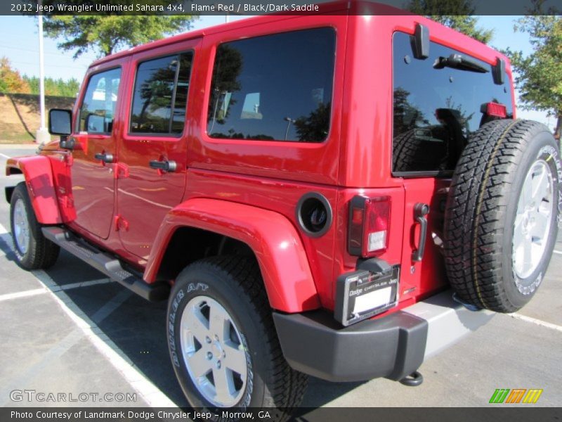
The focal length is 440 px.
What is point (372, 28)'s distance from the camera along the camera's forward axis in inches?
72.5

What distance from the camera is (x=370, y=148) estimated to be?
184cm

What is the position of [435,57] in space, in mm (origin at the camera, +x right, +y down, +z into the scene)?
(789, -785, 2250)

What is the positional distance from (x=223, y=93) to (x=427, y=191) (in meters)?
1.20

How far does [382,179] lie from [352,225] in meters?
0.25

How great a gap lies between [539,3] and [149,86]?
1533cm

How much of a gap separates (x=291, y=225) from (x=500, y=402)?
185 cm

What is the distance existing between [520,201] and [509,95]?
126 centimetres

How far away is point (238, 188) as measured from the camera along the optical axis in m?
2.23

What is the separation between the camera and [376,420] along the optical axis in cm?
248

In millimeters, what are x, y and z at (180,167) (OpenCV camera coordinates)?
(-597, -260, 2604)

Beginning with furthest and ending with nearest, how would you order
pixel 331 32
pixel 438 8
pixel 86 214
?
pixel 438 8 > pixel 86 214 > pixel 331 32

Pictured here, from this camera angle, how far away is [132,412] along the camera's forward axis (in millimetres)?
2529

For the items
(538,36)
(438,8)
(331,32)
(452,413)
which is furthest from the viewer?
(438,8)

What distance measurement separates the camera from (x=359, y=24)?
182cm

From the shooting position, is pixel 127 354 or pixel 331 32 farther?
pixel 127 354

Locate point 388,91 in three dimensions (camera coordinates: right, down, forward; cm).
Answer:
(47, -51, 190)

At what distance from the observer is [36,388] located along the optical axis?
271 centimetres

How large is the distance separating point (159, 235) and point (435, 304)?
1.50 meters

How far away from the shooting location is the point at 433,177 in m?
2.20

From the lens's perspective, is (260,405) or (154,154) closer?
(260,405)

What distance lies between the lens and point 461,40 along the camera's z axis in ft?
8.05

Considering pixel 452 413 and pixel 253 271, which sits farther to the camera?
pixel 452 413
